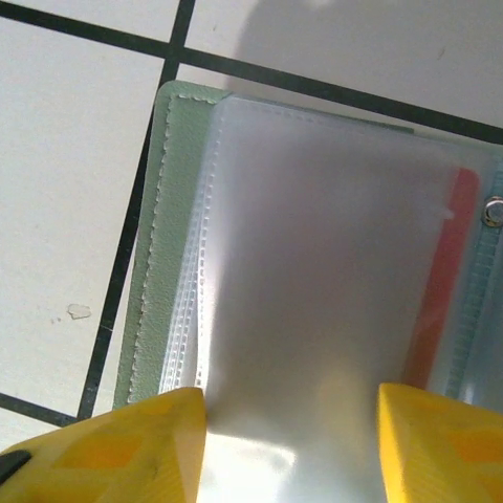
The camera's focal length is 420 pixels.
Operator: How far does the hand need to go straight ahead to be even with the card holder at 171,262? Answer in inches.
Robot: The forward distance from the fingertips along the gripper's axis to the card holder at 171,262 is 1.0 inches.
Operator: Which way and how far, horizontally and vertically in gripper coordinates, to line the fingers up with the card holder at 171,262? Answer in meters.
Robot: In the end effector's frame, pointing the fingers straight at the card holder at 171,262 calls for a shift of 0.030 meters left and 0.024 meters up.
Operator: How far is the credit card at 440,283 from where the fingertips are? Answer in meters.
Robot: Measured from the fingertips, the credit card at 440,283 is 0.043 meters away.
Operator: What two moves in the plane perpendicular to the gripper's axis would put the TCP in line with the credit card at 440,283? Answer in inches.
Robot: Aligning the claw with the credit card at 440,283 in the gripper's own frame takes 1.3 inches right and 1.1 inches up.
